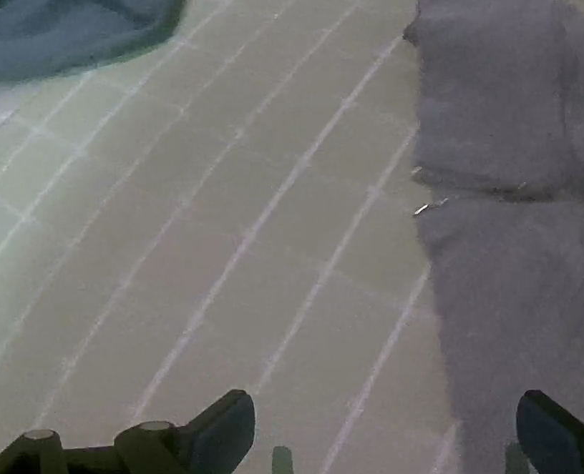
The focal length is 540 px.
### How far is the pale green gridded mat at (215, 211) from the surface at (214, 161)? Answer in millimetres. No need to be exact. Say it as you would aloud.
twenty-nine millimetres

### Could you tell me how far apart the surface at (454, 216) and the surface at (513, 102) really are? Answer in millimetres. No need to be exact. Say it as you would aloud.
seventy-nine millimetres

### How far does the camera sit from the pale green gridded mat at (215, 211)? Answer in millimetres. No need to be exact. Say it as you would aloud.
two hundred thirty-five millimetres

